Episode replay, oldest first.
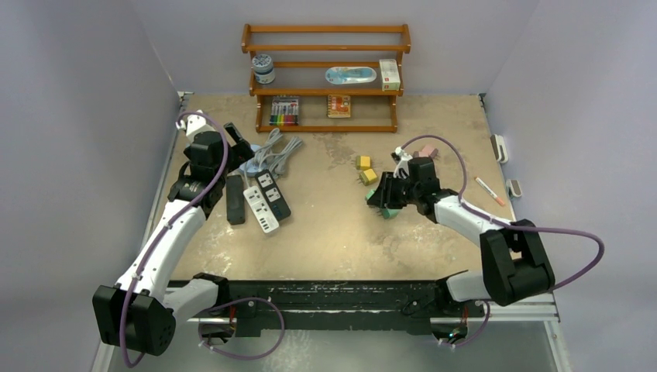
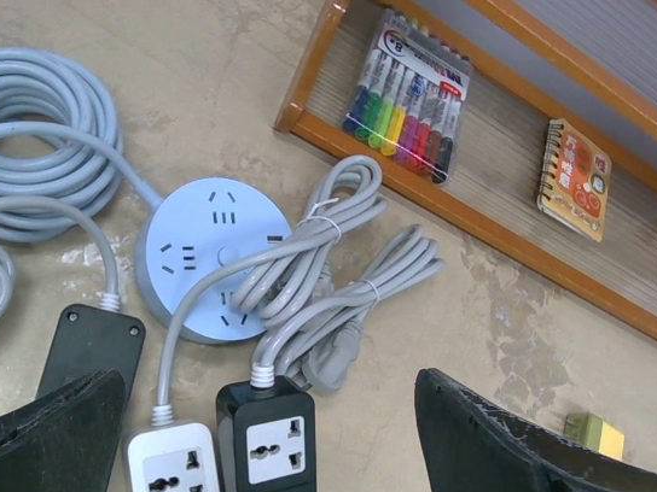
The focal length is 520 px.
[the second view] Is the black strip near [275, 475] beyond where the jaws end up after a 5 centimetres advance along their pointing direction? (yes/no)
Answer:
No
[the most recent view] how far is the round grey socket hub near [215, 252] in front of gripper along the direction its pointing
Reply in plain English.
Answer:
About 16.4 centimetres.
